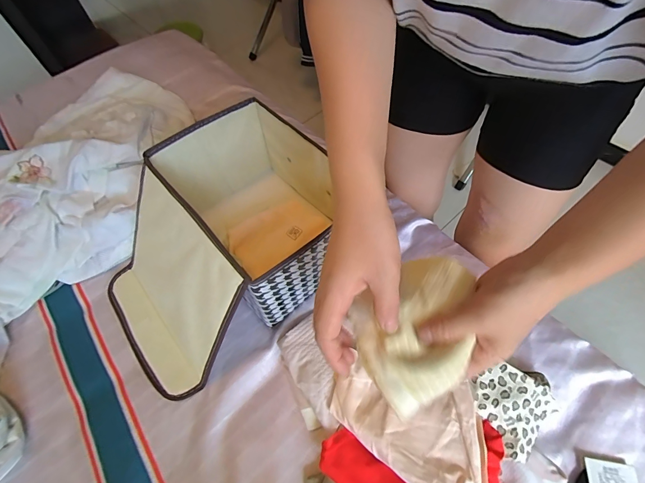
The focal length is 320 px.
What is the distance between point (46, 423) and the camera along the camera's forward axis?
0.437 metres

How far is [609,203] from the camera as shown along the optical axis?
24.8 cm

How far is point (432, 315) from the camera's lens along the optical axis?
0.939 feet

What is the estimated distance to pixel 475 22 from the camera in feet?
0.801

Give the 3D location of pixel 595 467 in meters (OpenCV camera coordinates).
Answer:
(0.304, 0.252, 0.357)

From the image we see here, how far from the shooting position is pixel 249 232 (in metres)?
0.492

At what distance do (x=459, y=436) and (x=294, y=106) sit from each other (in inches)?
64.87

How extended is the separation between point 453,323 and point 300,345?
0.227 m

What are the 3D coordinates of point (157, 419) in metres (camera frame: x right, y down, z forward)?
(-0.219, 0.236, 0.424)

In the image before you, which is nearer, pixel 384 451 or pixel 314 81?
pixel 384 451

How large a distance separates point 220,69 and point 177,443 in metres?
0.812

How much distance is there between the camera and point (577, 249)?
0.825 feet

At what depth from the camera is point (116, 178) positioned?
0.542 m

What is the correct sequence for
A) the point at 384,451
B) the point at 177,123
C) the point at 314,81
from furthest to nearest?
the point at 314,81
the point at 177,123
the point at 384,451

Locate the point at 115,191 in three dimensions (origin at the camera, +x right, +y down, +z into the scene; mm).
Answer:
(-352, -85, 544)

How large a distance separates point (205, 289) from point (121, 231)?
0.782 ft

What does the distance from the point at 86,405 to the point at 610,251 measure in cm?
60.1

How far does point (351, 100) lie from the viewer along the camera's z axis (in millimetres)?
254

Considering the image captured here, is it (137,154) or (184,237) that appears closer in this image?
(184,237)

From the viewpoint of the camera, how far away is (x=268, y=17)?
1.635 metres

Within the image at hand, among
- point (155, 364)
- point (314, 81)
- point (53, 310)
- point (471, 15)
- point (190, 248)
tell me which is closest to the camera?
point (471, 15)

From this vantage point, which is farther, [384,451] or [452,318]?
[384,451]

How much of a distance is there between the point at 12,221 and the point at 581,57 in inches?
29.00
